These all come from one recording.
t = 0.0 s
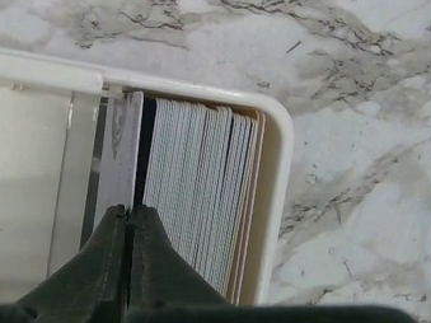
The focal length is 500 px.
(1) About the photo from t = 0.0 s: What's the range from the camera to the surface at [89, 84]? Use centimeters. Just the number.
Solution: 18
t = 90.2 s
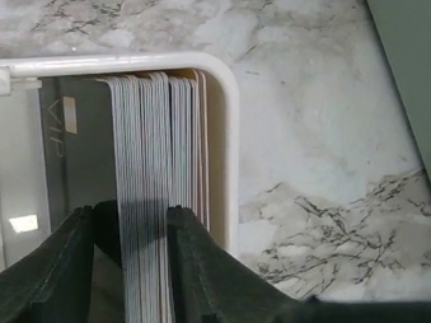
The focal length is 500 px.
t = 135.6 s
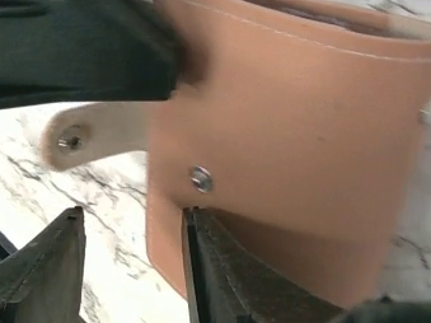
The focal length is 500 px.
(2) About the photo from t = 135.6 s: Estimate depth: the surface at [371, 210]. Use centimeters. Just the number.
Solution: 13
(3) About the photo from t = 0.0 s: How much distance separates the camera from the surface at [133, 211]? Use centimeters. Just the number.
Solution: 14
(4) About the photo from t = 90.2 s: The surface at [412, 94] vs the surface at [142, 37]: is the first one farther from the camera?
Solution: yes
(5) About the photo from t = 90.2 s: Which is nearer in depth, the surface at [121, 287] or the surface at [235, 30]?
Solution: surface at [121, 287]
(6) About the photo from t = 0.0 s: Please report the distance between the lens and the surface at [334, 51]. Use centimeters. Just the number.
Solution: 25
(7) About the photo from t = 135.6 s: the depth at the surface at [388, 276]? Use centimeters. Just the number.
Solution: 15
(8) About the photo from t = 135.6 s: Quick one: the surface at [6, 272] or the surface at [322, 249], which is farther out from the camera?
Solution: surface at [322, 249]
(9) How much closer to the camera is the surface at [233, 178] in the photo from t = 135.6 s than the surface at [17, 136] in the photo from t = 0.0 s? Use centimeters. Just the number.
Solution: 5
